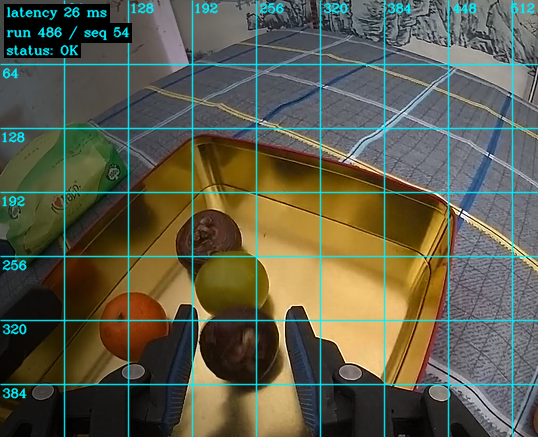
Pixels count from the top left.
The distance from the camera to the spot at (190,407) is 13 cm.
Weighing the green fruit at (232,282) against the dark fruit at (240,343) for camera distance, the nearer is the dark fruit.
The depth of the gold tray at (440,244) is 14 cm.
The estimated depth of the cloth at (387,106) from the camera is 31 cm.
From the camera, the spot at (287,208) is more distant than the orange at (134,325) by 8 cm.
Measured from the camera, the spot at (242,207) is 22 cm away.
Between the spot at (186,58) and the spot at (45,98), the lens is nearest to the spot at (45,98).
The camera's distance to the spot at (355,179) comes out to 17 cm.
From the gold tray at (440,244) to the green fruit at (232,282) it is 11 cm.
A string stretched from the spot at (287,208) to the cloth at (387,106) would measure 19 cm.
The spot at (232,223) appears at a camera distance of 18 cm.
